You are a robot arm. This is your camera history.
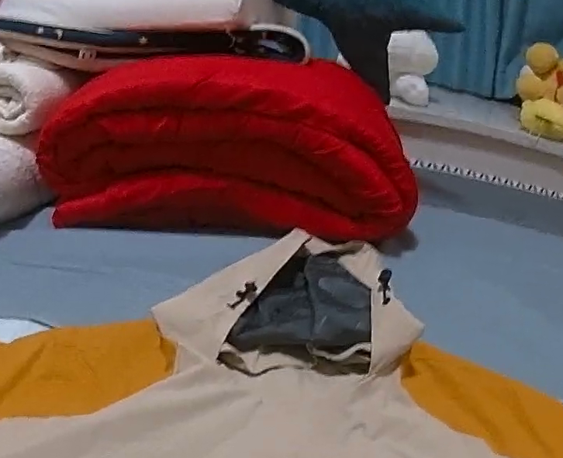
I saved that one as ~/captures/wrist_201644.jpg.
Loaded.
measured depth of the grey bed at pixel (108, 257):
0.644 m.
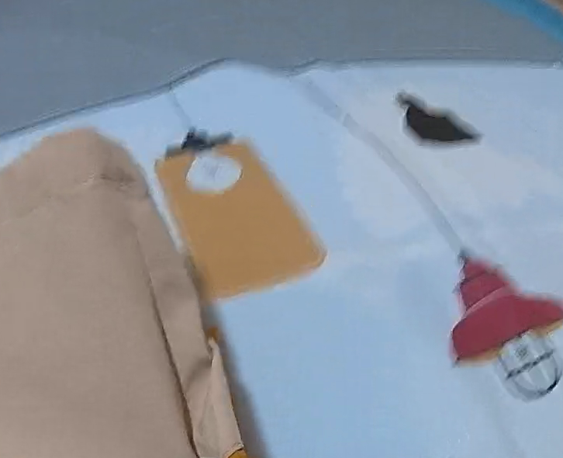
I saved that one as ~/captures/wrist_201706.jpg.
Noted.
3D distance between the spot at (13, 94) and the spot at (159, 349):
0.287 m.
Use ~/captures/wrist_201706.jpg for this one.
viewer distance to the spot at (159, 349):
0.150 m.
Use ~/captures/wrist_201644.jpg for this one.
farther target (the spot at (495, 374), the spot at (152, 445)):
The spot at (495, 374).
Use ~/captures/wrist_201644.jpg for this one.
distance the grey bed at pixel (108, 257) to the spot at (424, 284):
0.434 m.
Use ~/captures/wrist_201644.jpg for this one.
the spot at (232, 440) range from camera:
0.350 m.
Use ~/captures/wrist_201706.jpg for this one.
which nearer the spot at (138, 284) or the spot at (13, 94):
The spot at (138, 284).
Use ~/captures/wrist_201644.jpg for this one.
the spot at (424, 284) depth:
0.623 m.
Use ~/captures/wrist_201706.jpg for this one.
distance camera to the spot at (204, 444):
0.129 m.
